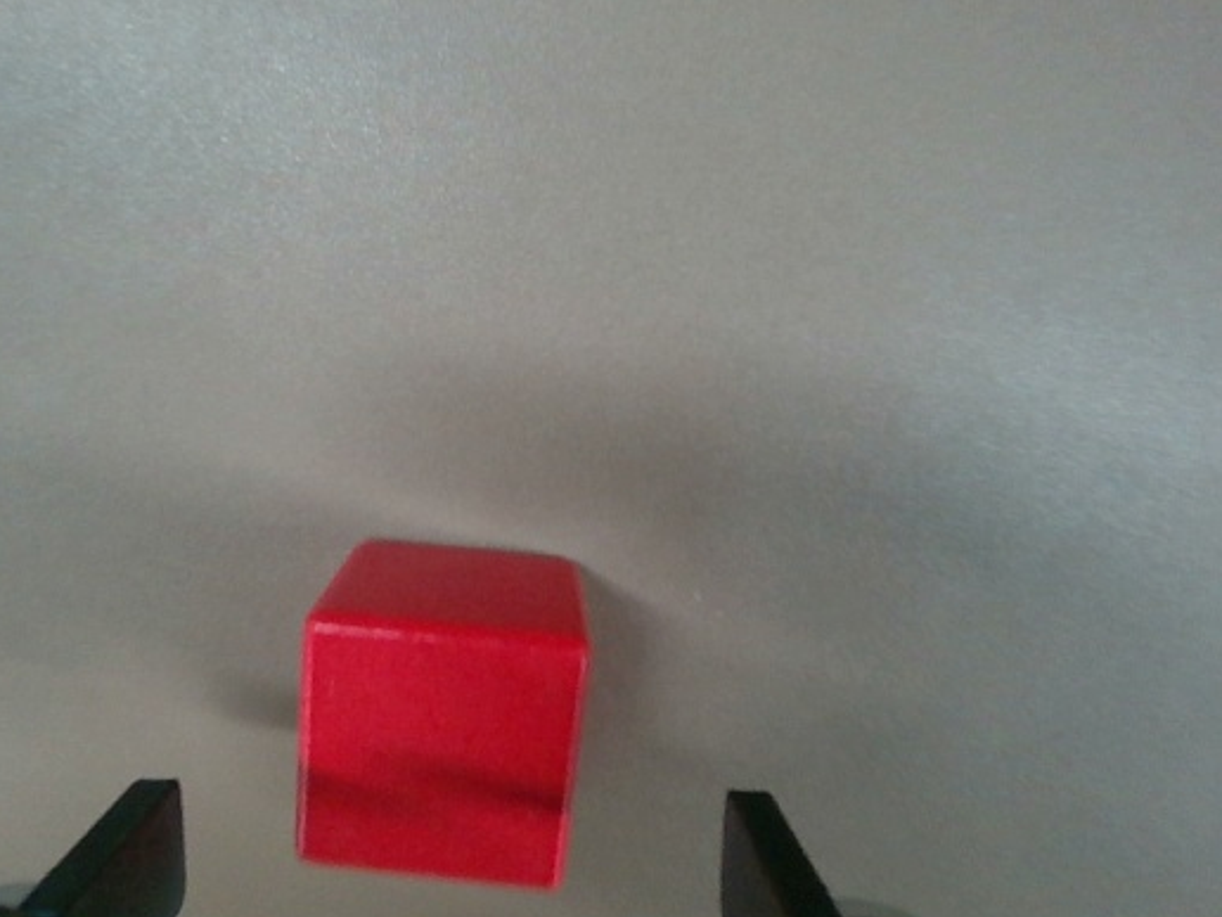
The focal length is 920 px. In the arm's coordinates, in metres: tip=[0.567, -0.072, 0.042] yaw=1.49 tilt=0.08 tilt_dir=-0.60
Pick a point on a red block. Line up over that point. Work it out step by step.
Red block: pixel (439, 714)
Spot straight below the gripper: (454, 843)
Error right in the image: about -0.001 m
Error up in the image: about 0.025 m
Image right, in the arm's axes = (cos(yaw), sin(yaw)) = (cos(1.49), sin(1.49)) = (0.081, 0.997)
Image up, in the arm's axes = (-sin(yaw), cos(yaw)) = (-0.997, 0.081)
Move = error right * image right + error up * image up = -0.001 * (0.081, 0.997) + 0.025 * (-0.997, 0.081) = (-0.025, 0.001) m
Target = tip + move = (0.567, -0.072) + (-0.025, 0.001) = (0.542, -0.071) m
Distance to move = sqrt((-0.025)^2 + 0.001^2) = 0.025 m
Lined up already (within 0.02 m)? 0.025 >= 0.02, so no
